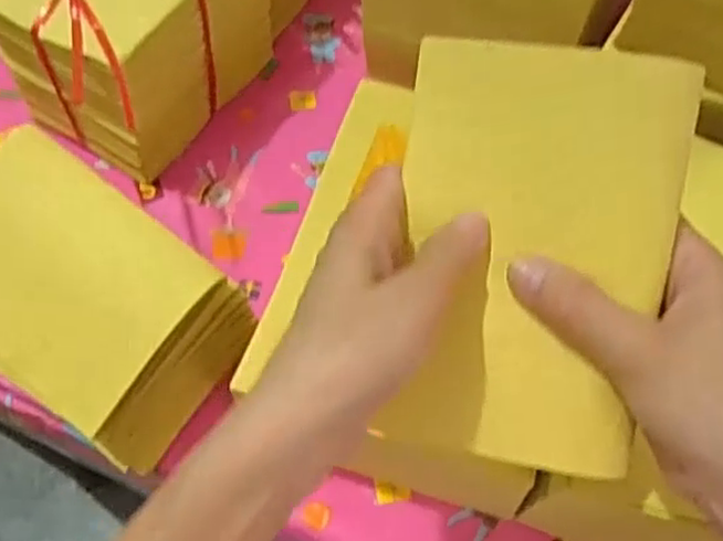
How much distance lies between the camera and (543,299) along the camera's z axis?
0.974ft

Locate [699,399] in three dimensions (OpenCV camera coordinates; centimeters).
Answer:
(11.8, 4.5, 27.1)

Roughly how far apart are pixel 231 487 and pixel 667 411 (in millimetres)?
157

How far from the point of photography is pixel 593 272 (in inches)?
11.80

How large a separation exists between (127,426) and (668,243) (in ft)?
0.97

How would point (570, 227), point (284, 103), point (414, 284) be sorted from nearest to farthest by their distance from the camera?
point (414, 284), point (570, 227), point (284, 103)

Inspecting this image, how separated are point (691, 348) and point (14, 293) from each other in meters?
0.35

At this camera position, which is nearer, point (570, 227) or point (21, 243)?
point (570, 227)

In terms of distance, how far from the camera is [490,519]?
455mm

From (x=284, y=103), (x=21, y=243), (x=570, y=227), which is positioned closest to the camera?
(x=570, y=227)

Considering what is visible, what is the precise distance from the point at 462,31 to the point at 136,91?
218 millimetres

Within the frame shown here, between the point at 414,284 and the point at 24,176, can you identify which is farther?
the point at 24,176

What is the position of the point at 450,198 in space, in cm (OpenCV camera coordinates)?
(3.6, -2.9, 31.8)

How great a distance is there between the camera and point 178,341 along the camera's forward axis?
0.42 meters

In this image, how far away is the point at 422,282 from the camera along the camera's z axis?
27.3 cm

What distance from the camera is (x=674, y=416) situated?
27.6 centimetres

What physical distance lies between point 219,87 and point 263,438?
39.7 centimetres

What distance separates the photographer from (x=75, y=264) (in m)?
0.43

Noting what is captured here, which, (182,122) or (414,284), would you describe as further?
(182,122)

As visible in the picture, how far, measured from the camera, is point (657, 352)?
279 mm

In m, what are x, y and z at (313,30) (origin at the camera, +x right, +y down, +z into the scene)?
(-0.041, -0.202, 0.653)

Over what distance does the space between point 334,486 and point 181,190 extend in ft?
0.80

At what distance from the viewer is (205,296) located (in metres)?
0.42
